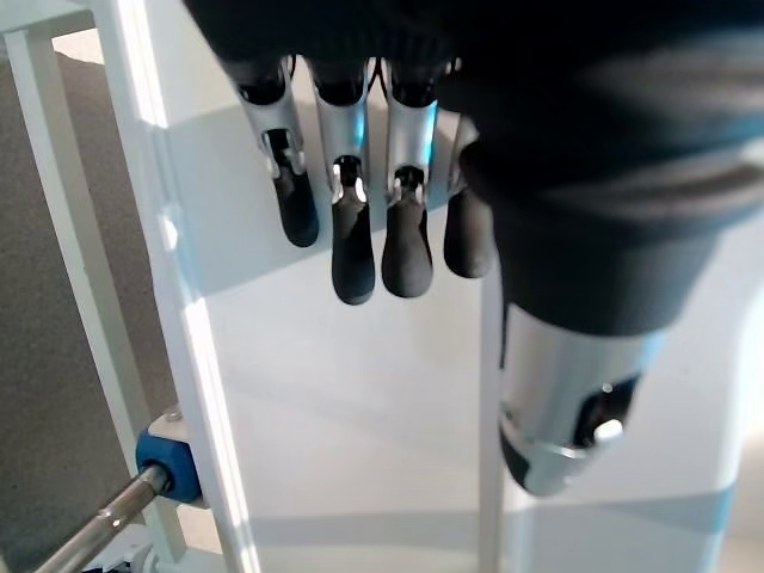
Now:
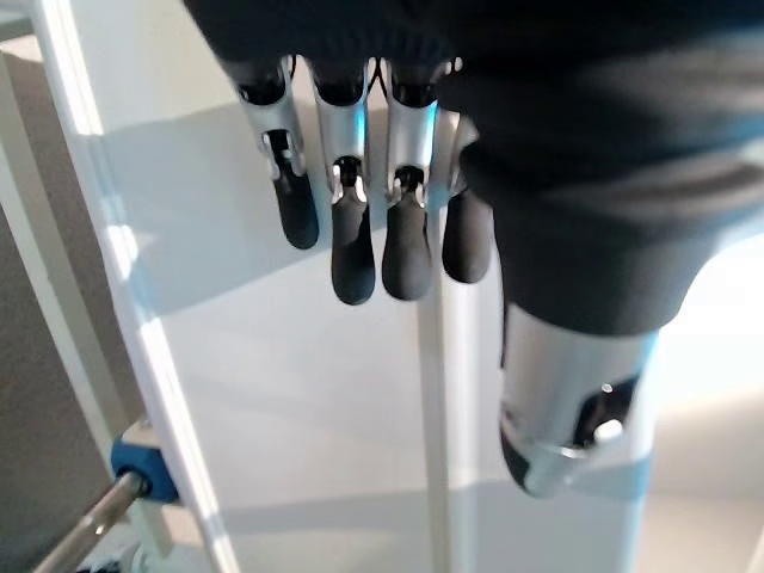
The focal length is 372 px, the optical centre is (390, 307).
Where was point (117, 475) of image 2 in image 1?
[141, 469]
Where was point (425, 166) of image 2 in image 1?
moved
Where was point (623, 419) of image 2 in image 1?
on the gripper
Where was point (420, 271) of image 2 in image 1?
moved
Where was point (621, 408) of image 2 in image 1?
on the gripper
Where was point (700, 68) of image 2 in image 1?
on the gripper
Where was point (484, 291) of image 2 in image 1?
hidden
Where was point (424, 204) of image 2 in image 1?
moved
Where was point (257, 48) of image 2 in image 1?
on the gripper
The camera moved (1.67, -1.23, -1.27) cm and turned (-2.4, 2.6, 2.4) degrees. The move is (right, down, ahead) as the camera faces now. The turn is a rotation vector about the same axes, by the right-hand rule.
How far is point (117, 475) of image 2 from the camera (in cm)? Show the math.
Match in image 1: (141, 469)
Lens distortion: small
Without the rotation = (141, 469) rotated by (2.4, -2.6, -2.4) degrees = (127, 466)
Shift in x = 127 - 117 = 10 px
Pixels from centre = 127 - 390 = -263 px
Depth = (focal length * move right - pixels from centre * move ahead) / shift = (372 * 1.67 - (-263) * (-1.27)) / 10 = (621.24 - 334.01) / 10 = 287.23 / 10 = 28.7 cm
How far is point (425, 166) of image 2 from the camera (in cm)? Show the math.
Match in image 1: it moved, so can't triangulate
Depth by eye ≈ 12.3 cm
